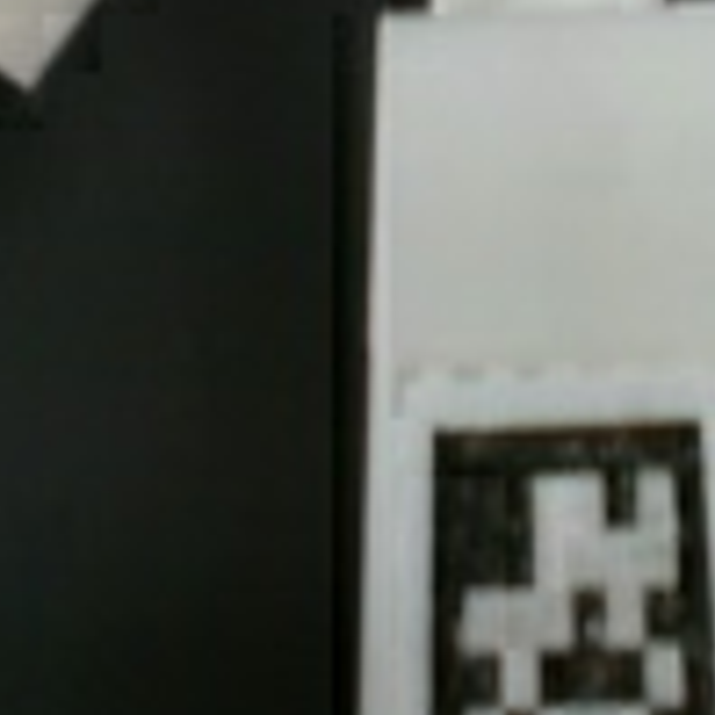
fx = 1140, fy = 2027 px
How far is the spot at (10,393) located from the spot at (263,444) (m)? Approx. 0.041 metres.
Depth of the spot at (104,422) from the viewer (m)? Approx. 0.191 metres.
Tell me how far into the scene the spot at (357,538) sits, measured from the camera. Give it in m. Approx. 0.185 metres.
Give me the range from the camera to the spot at (10,393). Give it in m. Approx. 0.194 metres.
